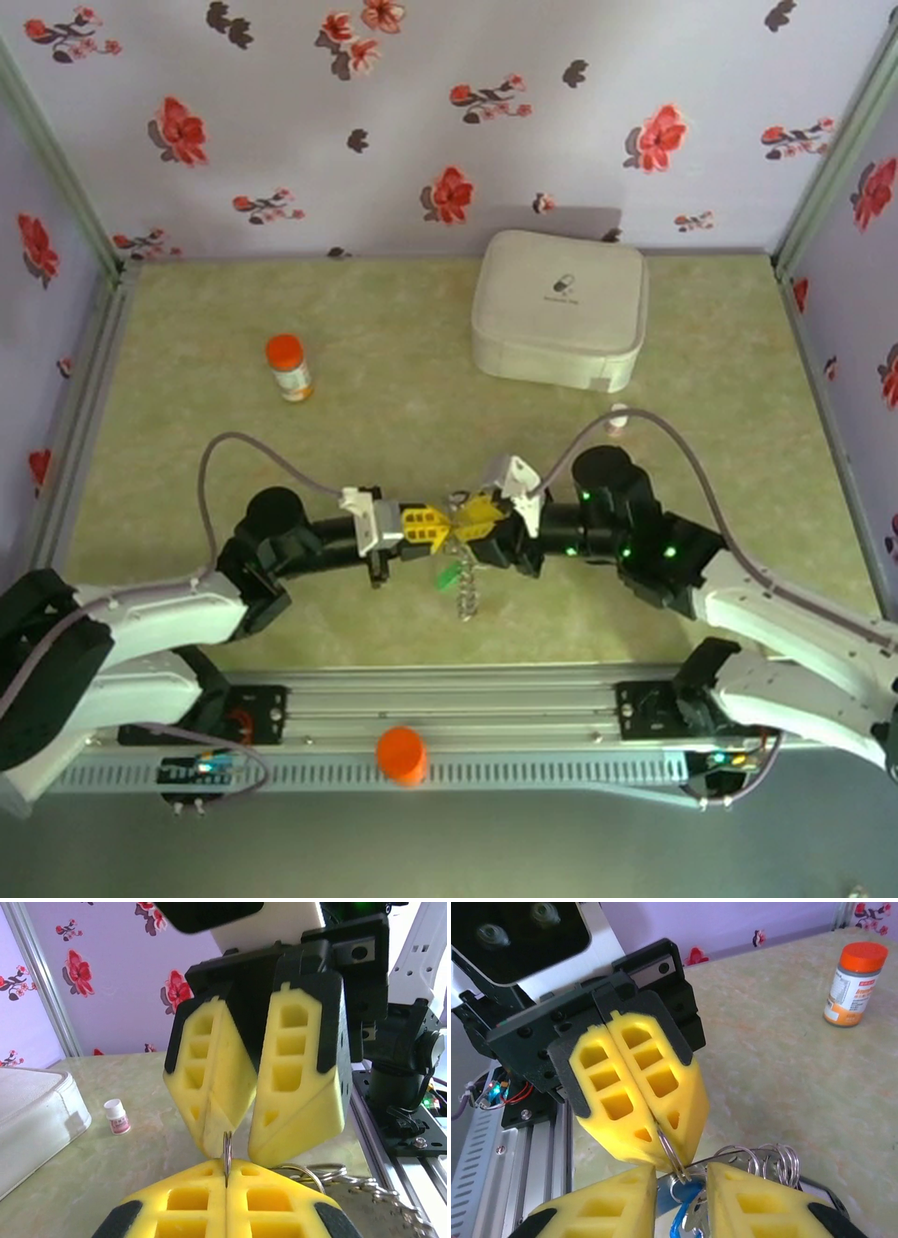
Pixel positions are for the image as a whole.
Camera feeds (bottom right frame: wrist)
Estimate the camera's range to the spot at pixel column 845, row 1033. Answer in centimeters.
40.3 cm
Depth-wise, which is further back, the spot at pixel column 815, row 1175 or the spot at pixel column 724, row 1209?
The spot at pixel column 815, row 1175
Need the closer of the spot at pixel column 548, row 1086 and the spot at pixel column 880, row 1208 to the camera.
The spot at pixel column 548, row 1086
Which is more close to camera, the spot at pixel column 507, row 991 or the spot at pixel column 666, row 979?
The spot at pixel column 666, row 979
